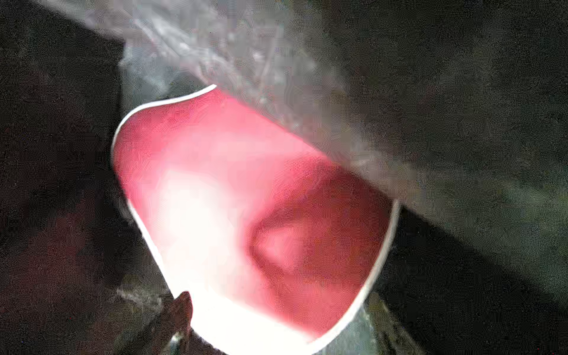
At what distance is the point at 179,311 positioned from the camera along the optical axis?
81 mm

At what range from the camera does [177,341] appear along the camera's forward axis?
81mm

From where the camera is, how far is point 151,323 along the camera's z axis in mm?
72

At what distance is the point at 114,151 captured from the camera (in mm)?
175

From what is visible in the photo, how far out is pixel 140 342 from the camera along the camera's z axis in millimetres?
64

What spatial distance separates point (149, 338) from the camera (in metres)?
0.065

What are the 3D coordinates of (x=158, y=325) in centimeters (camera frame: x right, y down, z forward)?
(-4.3, 4.6, 7.0)

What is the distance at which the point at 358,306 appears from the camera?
0.111 metres

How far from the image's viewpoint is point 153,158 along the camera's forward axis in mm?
161

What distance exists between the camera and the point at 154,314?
14.4 centimetres

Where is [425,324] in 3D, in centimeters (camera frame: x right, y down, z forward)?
(6.5, 5.8, 8.8)
